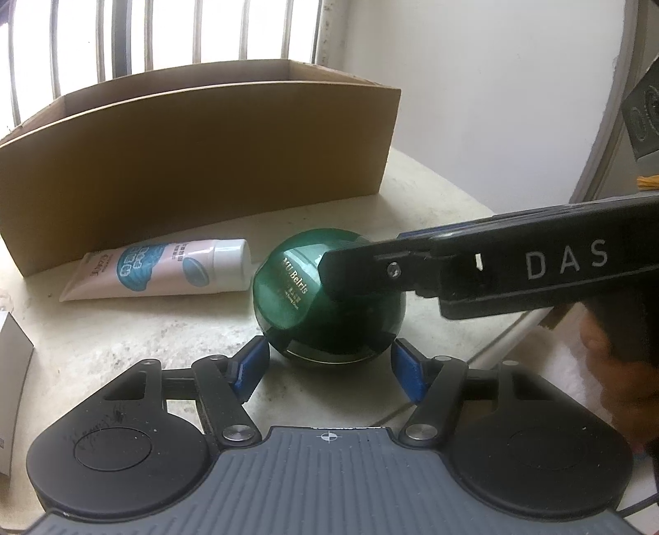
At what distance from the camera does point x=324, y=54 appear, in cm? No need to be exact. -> About 64 centimeters
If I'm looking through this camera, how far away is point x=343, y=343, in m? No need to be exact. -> About 0.12 meters
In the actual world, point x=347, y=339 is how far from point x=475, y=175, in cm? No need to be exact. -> About 63 centimeters
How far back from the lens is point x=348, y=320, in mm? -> About 118 millimeters
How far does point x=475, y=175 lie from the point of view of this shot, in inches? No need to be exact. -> About 24 inches
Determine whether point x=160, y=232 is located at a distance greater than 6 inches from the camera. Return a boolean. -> True
